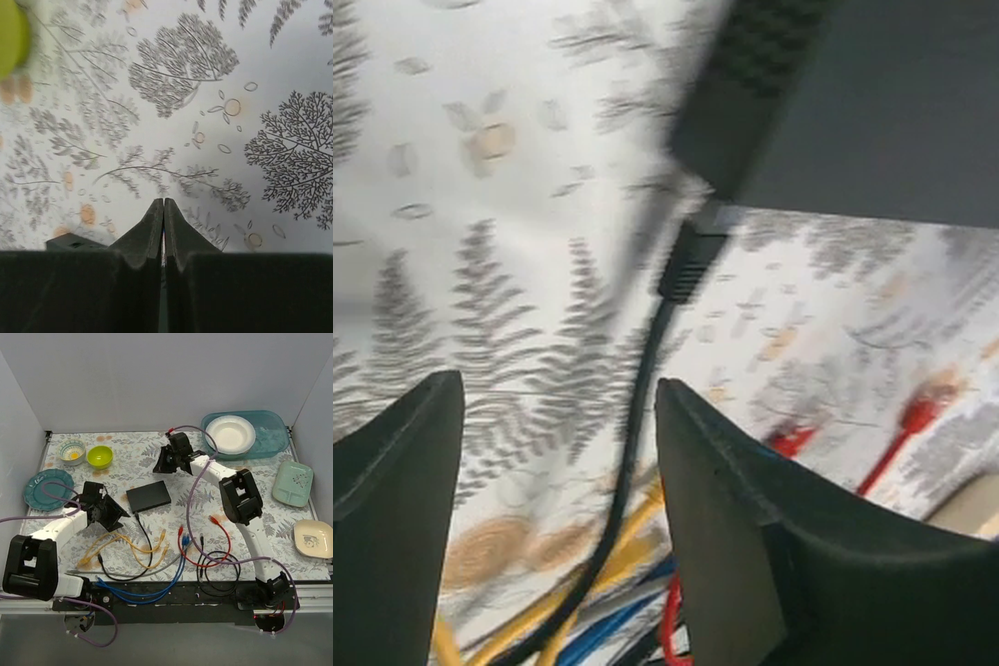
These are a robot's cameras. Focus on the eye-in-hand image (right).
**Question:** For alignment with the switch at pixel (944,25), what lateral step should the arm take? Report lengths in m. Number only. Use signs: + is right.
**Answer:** 0.085

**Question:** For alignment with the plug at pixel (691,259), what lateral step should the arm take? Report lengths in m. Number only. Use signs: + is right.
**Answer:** 0.033

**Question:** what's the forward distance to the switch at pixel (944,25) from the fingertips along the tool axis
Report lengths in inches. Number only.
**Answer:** 2.6

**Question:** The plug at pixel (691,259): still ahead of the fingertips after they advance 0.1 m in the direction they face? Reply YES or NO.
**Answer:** NO

